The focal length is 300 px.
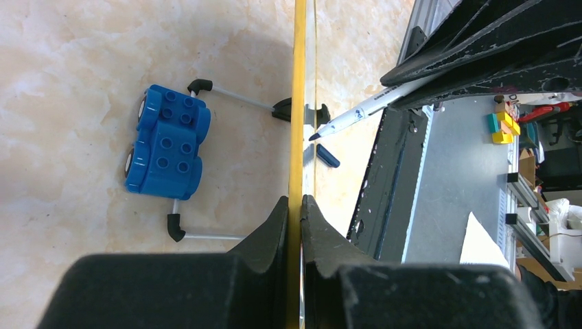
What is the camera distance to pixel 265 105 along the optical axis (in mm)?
344

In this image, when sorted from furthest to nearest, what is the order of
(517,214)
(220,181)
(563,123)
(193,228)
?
1. (563,123)
2. (517,214)
3. (220,181)
4. (193,228)

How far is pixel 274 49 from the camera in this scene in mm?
370

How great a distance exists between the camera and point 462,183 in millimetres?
635

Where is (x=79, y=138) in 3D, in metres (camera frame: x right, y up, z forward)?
(-0.171, 0.021, 0.231)

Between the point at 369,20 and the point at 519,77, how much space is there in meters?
0.42

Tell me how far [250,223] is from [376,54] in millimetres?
372

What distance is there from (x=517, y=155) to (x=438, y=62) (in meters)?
0.95

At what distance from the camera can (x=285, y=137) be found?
359mm

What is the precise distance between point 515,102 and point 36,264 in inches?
43.22

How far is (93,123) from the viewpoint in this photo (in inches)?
9.39

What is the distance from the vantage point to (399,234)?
0.46 metres

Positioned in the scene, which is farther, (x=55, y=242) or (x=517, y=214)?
(x=517, y=214)

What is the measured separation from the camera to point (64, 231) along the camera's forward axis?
8.55 inches

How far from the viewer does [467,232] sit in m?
0.61

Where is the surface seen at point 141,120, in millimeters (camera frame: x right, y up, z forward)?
(-126, 36, 241)

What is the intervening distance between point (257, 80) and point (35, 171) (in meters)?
0.22

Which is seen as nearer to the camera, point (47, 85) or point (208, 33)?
point (47, 85)

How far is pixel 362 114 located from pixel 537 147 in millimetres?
4167

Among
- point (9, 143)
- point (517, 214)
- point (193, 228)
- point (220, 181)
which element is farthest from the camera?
point (517, 214)

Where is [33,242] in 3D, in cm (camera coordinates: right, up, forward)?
(-18.4, -5.5, 20.6)

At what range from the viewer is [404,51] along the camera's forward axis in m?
0.57
